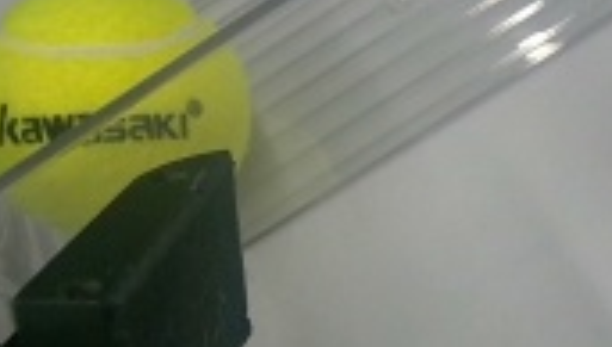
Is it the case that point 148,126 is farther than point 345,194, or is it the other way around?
point 345,194

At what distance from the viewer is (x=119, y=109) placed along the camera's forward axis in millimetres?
168

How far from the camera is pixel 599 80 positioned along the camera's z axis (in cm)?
20.6

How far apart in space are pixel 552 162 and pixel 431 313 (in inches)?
2.04

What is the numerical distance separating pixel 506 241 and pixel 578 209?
2.0cm

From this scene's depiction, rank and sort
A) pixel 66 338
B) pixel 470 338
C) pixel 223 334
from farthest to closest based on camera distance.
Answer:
pixel 470 338, pixel 223 334, pixel 66 338

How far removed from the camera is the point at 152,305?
3.17 inches

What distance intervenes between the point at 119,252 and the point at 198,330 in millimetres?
14

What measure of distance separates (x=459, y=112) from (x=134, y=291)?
15.7 centimetres

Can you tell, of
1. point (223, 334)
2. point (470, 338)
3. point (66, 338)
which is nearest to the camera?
point (66, 338)

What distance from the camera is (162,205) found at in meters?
0.094

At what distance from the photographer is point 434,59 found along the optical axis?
0.748ft

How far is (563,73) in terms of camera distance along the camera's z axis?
21.1 centimetres

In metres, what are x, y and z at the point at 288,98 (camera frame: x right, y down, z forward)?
(-0.004, -0.023, 0.243)

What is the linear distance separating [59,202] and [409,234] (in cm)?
8.7

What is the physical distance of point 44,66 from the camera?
0.190 m

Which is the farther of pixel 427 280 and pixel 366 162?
pixel 366 162

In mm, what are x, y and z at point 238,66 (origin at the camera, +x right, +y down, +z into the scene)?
(-16, -28, 212)

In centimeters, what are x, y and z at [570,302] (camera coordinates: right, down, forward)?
(6.5, 3.2, 18.3)

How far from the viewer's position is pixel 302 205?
0.226 m

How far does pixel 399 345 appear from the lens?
0.197 m

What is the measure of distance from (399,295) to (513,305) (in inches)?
1.21

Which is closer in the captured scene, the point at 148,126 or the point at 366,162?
the point at 148,126
